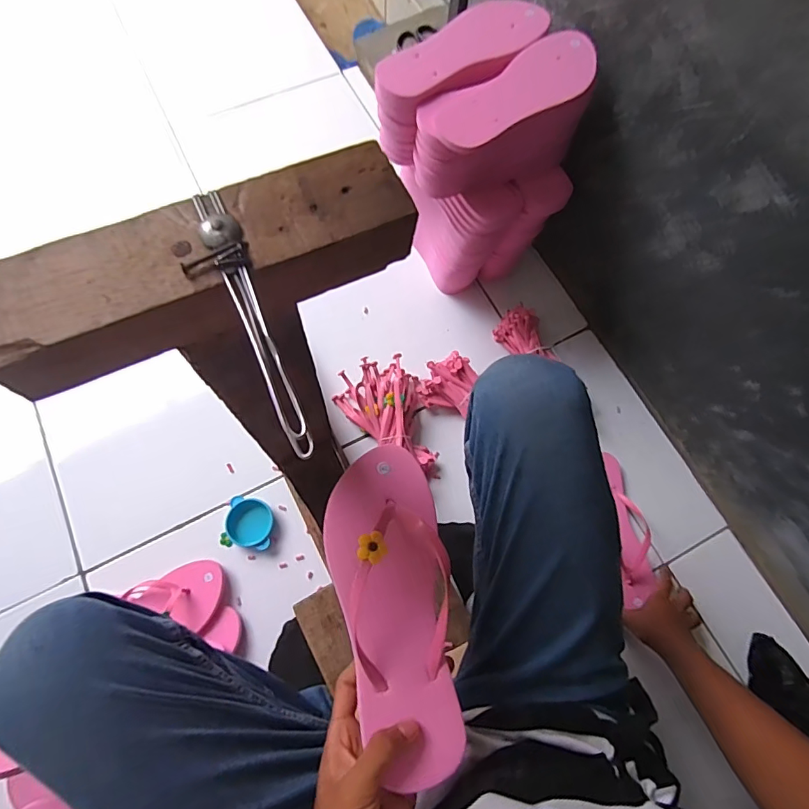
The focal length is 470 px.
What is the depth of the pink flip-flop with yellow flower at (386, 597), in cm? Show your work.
Edges: (366, 452), (434, 787)
Actual size ~ 26.1 cm
Size in the image = sqrt((434 - 366)**2 + (787 - 452)**2) = 342 px
Distance = focal length * actual size / size in the image = 470 * 26.1 / 342 = 35.9 cm
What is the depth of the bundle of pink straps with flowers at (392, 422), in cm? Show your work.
Edges: (360, 367), (438, 476)
Actual size ~ 21.9 cm
Size in the image = sqrt((438 - 360)**2 + (476 - 367)**2) = 134 px
Distance = focal length * actual size / size in the image = 470 * 21.9 / 134 = 76.8 cm
